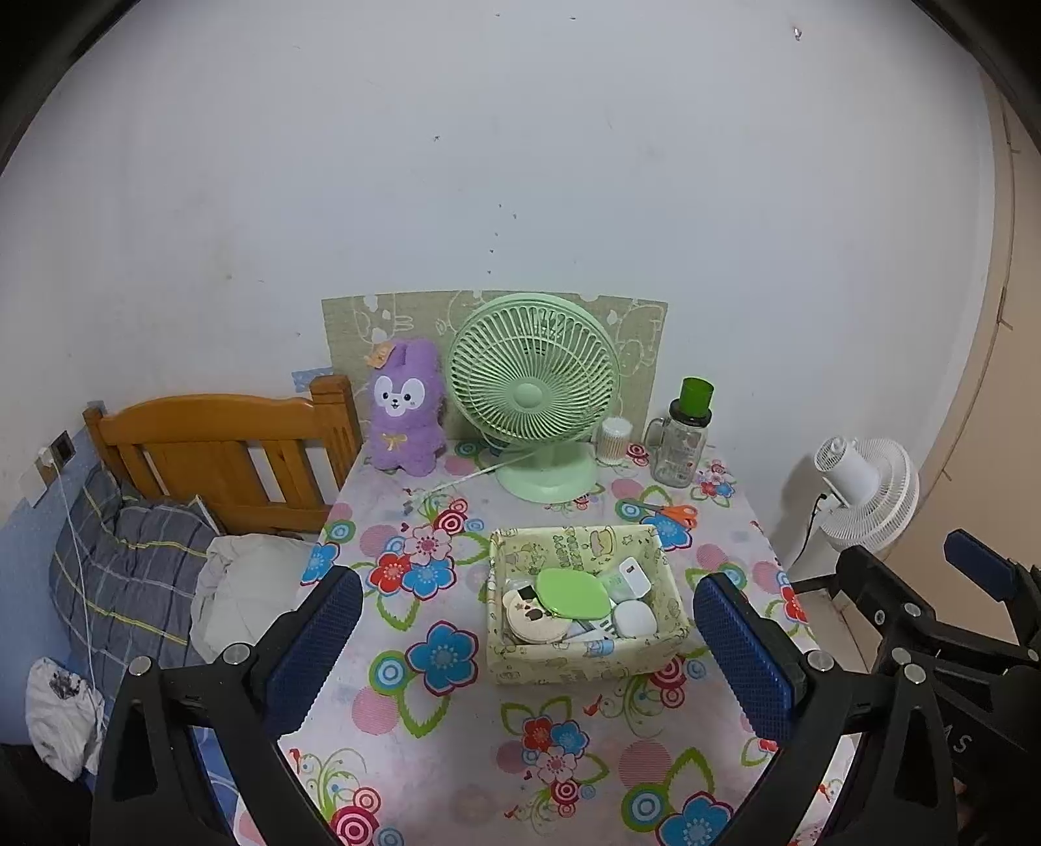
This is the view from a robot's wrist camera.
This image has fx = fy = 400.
Given the green desk fan, is the fabric storage box at pixel (518, 553) down or up from it in the picture? -> down
With an aperture of 50 centimeters, is the gripper wide enough for the green desk fan? -> yes
the move from the purple plush rabbit at pixel (406, 436) to the fabric storage box at pixel (518, 553) in camera left/right, up/down, forward/back? In cm, please. -> 18.6 centimeters to the right / 14.7 centimeters down / 16.9 centimeters back
